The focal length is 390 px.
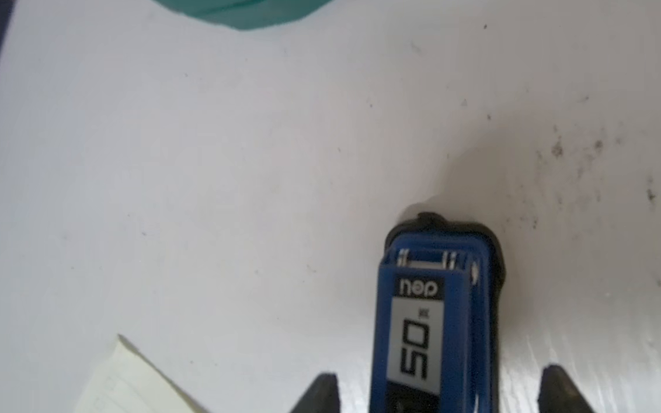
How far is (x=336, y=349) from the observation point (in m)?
0.150

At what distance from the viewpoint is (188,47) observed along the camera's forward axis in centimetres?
16.8

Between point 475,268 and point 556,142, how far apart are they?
0.173 feet

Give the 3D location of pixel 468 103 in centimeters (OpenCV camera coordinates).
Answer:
(4.7, -3.3, 12.4)

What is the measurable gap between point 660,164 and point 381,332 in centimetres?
9.6

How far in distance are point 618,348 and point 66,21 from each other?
242mm

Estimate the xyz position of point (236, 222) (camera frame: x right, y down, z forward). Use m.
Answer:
(-0.033, 0.005, 0.164)

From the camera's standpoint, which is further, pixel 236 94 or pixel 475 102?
pixel 236 94

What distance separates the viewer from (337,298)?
149 millimetres

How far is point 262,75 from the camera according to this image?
0.155 metres

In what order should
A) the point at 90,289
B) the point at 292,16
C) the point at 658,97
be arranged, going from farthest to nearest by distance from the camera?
the point at 90,289 > the point at 292,16 > the point at 658,97

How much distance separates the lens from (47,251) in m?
0.204

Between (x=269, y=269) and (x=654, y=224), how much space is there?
13.4 centimetres

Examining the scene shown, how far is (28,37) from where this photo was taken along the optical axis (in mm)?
201

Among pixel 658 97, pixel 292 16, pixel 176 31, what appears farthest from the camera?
pixel 176 31

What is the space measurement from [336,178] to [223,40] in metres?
0.067

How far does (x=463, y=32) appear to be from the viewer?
0.402 feet

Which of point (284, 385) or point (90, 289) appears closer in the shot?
point (284, 385)

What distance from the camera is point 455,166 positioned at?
5.01 inches

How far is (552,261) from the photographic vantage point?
0.116m

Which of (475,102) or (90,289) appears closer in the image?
(475,102)

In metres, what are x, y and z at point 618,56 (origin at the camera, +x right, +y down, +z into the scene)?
(0.090, -0.044, 0.102)
